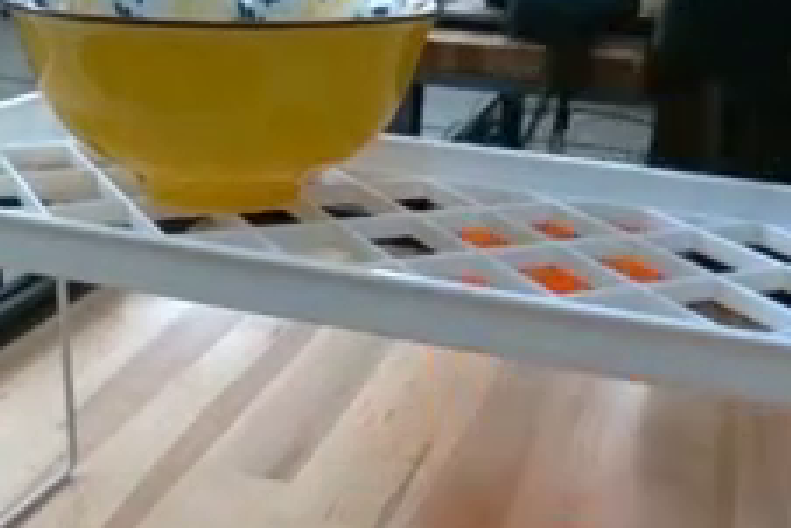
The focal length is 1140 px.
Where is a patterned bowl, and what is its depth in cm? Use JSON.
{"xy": [225, 78], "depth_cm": 27.7}
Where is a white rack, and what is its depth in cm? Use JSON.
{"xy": [736, 288], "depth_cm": 26.5}
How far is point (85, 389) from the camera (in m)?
0.55
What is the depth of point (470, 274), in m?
0.29
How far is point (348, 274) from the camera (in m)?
0.26
